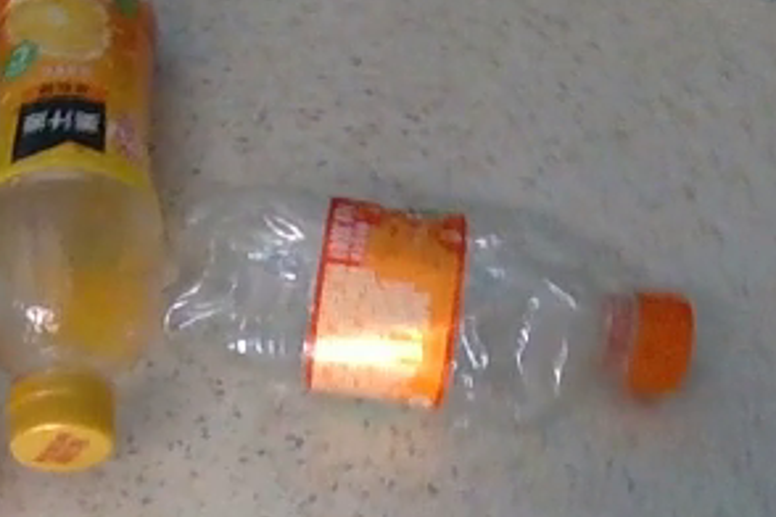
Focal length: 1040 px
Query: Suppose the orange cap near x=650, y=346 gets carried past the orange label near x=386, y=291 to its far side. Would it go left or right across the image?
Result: Left.
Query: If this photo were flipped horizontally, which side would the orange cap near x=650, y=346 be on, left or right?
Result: Left.
